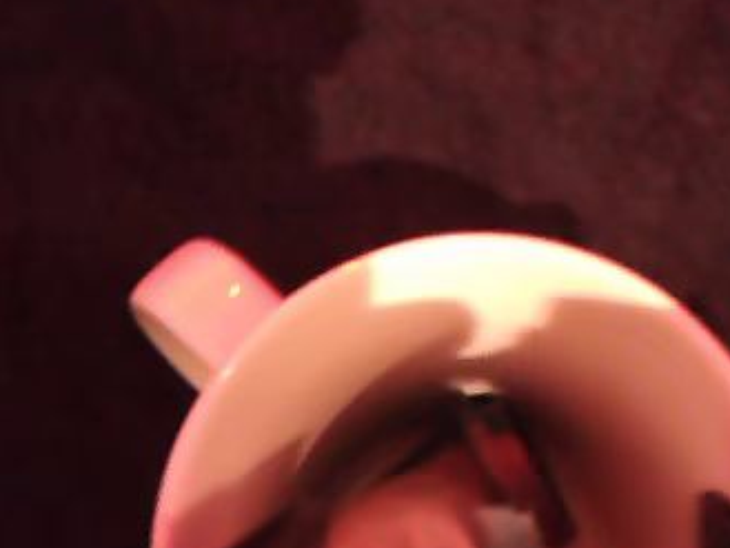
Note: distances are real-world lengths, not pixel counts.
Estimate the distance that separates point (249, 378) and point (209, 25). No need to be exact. 0.13 meters.
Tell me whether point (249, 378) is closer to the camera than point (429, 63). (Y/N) Y.
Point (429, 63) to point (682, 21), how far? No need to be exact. 0.06 meters.
